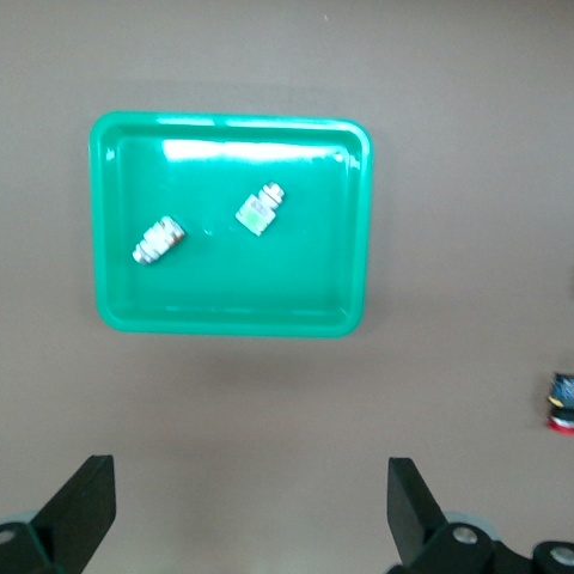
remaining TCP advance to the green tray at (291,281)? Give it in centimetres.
44.1 centimetres

